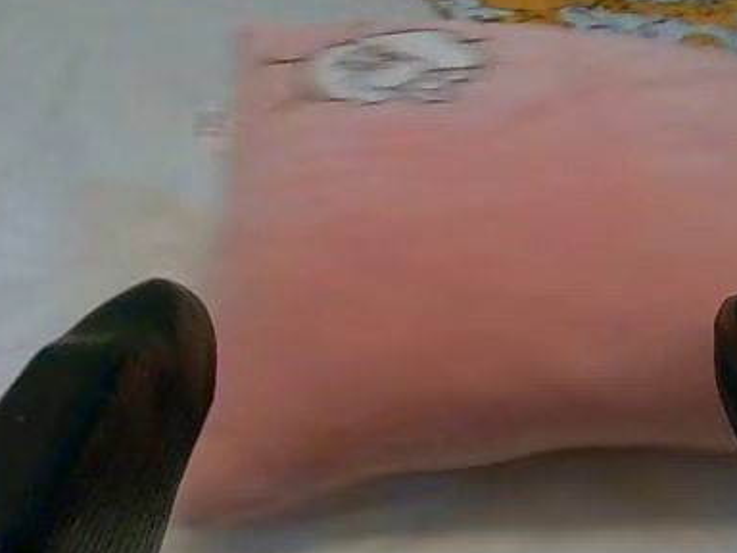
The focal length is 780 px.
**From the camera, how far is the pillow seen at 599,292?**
26.6 cm

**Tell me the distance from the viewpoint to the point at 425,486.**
29.8 cm

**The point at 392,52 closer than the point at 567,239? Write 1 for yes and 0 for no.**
0

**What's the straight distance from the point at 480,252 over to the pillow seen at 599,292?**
4.3 cm

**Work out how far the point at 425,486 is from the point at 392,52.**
19.8 cm

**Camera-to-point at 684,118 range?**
32.7 cm

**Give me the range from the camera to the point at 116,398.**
7.3 cm

